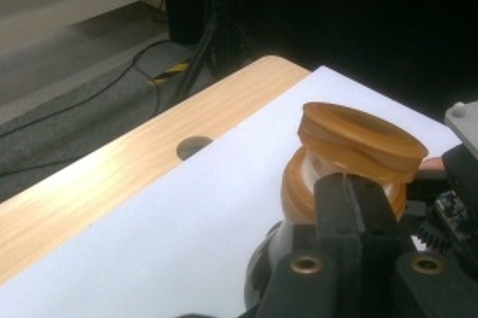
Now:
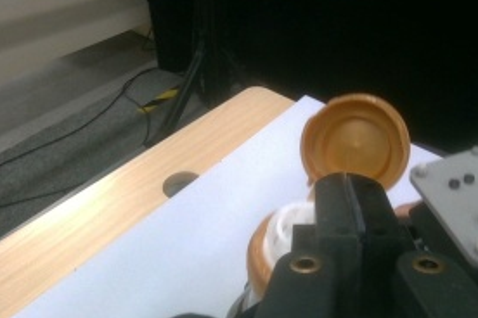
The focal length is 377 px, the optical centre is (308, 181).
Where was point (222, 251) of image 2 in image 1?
[236, 214]
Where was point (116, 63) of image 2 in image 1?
[127, 34]
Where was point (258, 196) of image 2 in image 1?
[273, 162]
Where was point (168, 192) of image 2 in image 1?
[182, 155]
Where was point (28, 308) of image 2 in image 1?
[44, 260]
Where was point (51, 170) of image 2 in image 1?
[61, 138]
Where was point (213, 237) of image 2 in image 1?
[227, 200]
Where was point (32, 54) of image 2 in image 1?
[43, 20]
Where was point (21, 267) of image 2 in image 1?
[36, 221]
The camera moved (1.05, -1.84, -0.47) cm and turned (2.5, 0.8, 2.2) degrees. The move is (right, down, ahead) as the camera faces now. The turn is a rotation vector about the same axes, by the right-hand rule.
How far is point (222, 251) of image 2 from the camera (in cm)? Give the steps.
Same point in image 1: (236, 214)
Lens distortion: small
Corrected for the turn = (236, 214) rotated by (-2.5, -0.8, -2.2) degrees = (232, 234)
Disparity in y = 234 - 251 = -17 px
Pixels from centre = 234 - 181 = 53 px
Depth = (focal length * move down - pixels from centre * move ahead) / disparity = (377 * (-1.84) - 53 * (-0.47)) / (-17) = (-693.68 - (-24.91)) / (-17) = -668.77 / (-17) = 39.3 cm
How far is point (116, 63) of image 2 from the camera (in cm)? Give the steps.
Same point in image 1: (127, 34)
Lens distortion: small
Corrected for the turn = (127, 34) rotated by (-2.5, -0.8, -2.2) degrees = (118, 59)
Disparity in y = 59 - 63 = -4 px, too small to triangulate
Depth: about 181.8 cm
